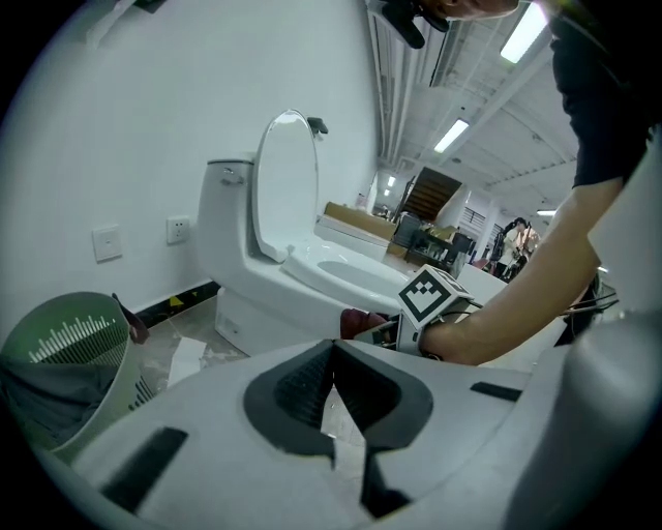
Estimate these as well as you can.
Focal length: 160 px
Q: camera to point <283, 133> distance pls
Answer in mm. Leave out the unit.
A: 330
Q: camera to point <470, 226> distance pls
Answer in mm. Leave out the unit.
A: 3682
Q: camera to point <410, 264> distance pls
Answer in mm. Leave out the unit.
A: 3719
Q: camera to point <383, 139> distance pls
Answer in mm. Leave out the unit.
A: 2913
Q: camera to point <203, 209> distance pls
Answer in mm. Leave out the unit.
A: 331
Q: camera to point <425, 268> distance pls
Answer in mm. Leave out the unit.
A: 193
